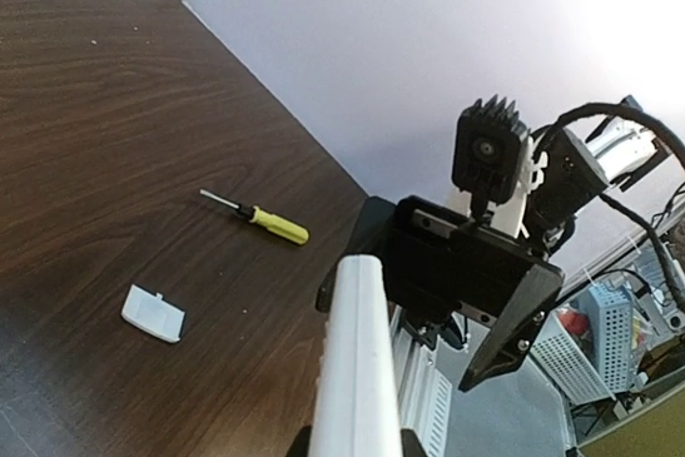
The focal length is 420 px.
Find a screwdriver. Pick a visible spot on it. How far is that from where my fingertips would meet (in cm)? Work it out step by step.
Where the fingertips would meet: at (357, 446), depth ~ 9.3 cm
Screwdriver: at (254, 214), depth ~ 45.9 cm
Forward = object depth - fingertip depth = 45.9 - 9.3 = 36.6 cm
Right of the fingertips ~ -11.0 cm
Down from the fingertips ~ -6.8 cm
Straight-line distance = sqrt(forward**2 + right**2 + down**2) = sqrt(36.6**2 + (-11.0)**2 + (-6.8)**2) = 38.8 cm
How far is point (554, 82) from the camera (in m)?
0.66
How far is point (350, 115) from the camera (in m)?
0.77
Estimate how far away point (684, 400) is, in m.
2.01
